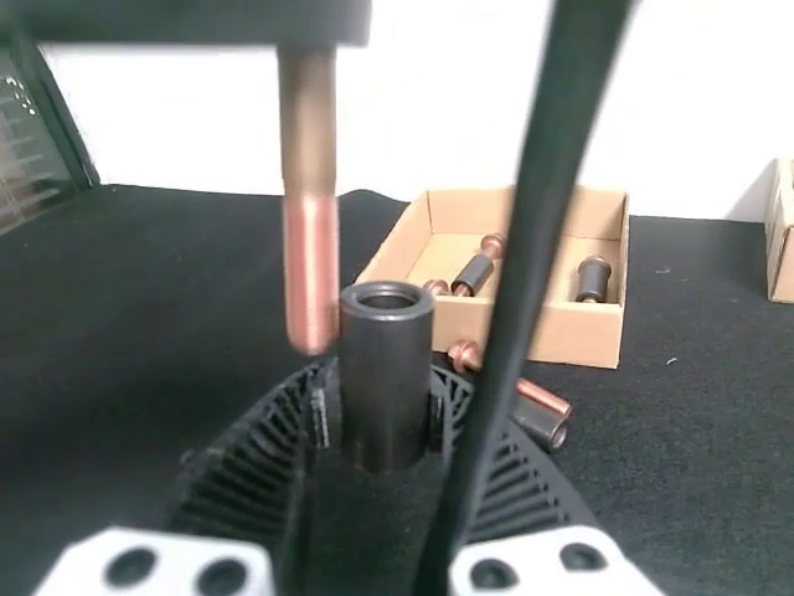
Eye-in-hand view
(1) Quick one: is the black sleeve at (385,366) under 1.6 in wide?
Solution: yes
